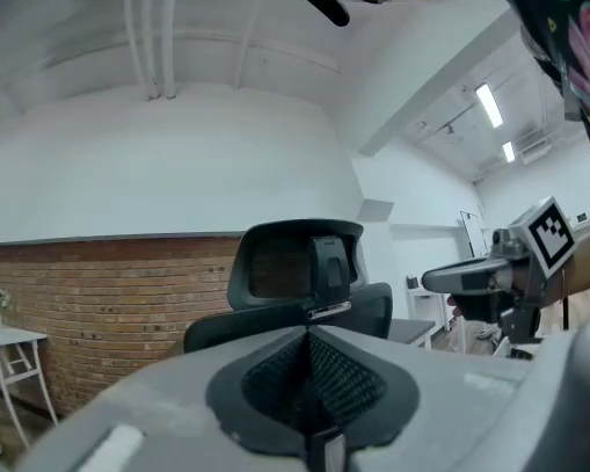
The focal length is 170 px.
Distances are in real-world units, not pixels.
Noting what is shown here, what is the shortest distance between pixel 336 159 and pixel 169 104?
64.36 inches

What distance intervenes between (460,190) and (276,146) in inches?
156.40

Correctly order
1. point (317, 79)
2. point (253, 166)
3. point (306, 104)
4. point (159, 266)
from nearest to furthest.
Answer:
point (159, 266), point (253, 166), point (317, 79), point (306, 104)

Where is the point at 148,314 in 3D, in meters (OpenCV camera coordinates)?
(-0.905, 0.490, 0.850)

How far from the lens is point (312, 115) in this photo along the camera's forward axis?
1.68 m

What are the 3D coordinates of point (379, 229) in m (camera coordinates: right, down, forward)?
(0.774, -0.062, 1.492)

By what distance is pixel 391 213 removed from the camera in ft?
5.45

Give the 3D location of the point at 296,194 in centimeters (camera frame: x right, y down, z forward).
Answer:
(0.9, -32.9, 134.6)

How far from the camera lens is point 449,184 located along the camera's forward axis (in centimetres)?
254.9

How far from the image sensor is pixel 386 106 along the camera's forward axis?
41.57 inches

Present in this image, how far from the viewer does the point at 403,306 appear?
138.8 cm

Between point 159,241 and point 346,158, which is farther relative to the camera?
point 346,158

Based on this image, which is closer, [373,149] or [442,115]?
[373,149]

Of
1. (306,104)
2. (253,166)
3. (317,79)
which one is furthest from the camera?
(306,104)

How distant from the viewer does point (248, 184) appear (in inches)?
47.95

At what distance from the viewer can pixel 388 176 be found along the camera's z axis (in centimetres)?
179.0

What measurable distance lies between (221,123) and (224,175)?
0.54 m

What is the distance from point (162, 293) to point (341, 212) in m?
1.45

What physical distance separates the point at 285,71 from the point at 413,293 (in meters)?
2.62

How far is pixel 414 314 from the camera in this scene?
1.50 meters

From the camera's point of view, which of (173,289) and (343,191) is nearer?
(173,289)

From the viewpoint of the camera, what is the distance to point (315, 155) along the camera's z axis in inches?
59.94

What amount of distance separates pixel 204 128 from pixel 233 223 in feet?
2.83
